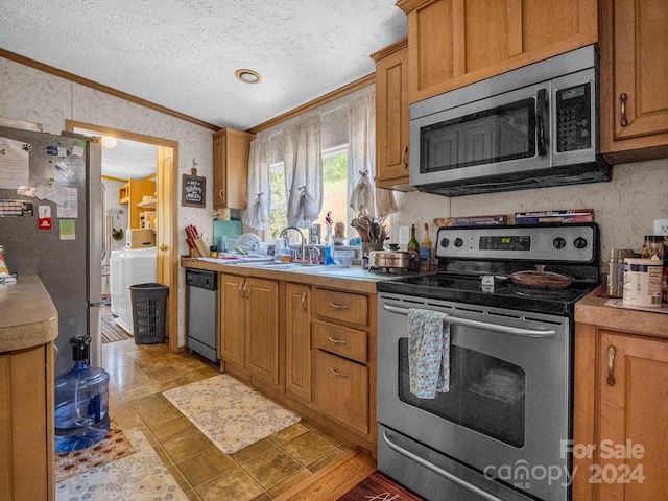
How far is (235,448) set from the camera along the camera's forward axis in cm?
181

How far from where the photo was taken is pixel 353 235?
110 inches

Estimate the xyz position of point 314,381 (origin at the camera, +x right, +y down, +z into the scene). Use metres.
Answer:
(-0.11, 0.75, 1.96)

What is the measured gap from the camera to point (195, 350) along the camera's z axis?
3244 millimetres

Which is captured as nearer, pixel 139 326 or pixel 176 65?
pixel 176 65

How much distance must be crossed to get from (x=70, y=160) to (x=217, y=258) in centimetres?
162

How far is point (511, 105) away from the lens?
1459 millimetres

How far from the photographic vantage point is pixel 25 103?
2604 mm

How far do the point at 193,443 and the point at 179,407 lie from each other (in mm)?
471

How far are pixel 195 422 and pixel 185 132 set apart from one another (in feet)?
9.15

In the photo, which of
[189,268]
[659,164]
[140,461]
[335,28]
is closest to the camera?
[659,164]

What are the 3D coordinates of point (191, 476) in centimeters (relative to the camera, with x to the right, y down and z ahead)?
(-66, 105, 160)

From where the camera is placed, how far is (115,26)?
2.20 m

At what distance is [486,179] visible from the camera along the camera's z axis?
1.60 meters

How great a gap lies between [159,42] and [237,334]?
2.12 metres

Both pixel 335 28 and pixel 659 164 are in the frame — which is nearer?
pixel 659 164

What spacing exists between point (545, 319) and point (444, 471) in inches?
29.5

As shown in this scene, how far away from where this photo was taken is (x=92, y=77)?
2.85 meters

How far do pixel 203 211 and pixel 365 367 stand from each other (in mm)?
2732

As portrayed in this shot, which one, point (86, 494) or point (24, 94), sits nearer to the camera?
point (86, 494)

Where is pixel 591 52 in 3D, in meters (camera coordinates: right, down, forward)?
(0.95, -0.73, 1.27)

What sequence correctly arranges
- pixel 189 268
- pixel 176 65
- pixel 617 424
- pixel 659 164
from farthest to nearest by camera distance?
1. pixel 189 268
2. pixel 176 65
3. pixel 659 164
4. pixel 617 424

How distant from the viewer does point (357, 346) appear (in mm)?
1716
